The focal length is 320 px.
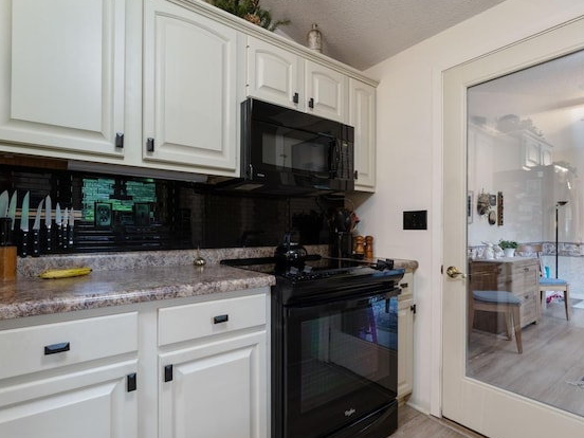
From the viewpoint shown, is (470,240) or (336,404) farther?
(470,240)

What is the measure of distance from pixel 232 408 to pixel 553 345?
158cm

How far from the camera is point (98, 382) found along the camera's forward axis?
3.32ft

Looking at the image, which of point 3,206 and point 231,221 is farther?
point 231,221

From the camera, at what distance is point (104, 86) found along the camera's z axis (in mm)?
1309

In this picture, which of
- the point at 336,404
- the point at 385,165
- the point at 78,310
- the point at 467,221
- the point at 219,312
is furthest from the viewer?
the point at 385,165

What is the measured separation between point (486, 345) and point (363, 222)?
3.63ft

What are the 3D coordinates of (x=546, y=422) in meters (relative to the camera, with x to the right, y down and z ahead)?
(1.23, 0.98, 1.52)

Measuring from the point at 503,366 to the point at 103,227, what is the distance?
2.23 m

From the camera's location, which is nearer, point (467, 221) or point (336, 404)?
point (336, 404)

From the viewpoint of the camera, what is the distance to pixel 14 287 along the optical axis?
1.10 m

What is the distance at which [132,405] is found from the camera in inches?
42.2

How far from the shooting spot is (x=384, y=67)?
232 centimetres

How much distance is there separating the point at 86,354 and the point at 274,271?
84cm

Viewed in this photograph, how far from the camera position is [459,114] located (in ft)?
6.18

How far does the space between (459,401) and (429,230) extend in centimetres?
101

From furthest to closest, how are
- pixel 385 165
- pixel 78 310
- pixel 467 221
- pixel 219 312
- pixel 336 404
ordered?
1. pixel 385 165
2. pixel 467 221
3. pixel 336 404
4. pixel 219 312
5. pixel 78 310

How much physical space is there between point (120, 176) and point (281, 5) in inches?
54.3

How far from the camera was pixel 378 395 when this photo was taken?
172 centimetres

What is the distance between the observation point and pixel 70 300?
943 mm

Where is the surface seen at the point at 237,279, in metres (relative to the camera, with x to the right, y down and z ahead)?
(-0.22, 0.25, 1.29)

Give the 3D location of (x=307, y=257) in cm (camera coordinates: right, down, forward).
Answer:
(11, 27, 223)

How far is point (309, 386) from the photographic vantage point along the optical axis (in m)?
1.43
